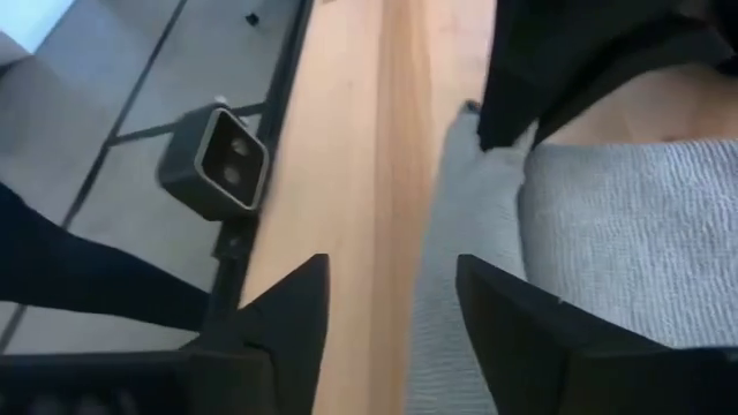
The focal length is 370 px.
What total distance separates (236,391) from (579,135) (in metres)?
0.197

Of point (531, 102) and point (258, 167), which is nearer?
point (531, 102)

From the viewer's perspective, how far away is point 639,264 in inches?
5.89

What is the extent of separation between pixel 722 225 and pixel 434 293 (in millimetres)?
120

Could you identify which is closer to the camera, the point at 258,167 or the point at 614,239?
the point at 614,239

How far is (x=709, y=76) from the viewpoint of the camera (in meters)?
0.182

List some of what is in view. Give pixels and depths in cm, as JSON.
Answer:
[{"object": "grey towel", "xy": [623, 219], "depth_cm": 16.0}]

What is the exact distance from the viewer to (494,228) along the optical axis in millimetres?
152

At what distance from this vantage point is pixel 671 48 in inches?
5.28

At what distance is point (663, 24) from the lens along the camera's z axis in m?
0.131

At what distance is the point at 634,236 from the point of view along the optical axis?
15.5 centimetres

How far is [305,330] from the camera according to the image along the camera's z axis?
0.242 feet

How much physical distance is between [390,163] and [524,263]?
3.59 inches

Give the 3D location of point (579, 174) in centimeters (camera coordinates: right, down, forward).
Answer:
(10.0, -1.6, 17.7)

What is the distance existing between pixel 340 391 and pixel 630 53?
0.577 feet

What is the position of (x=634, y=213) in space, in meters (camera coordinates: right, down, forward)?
(0.115, 0.002, 0.160)

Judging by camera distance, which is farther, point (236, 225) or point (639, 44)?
point (236, 225)

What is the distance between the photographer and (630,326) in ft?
0.458
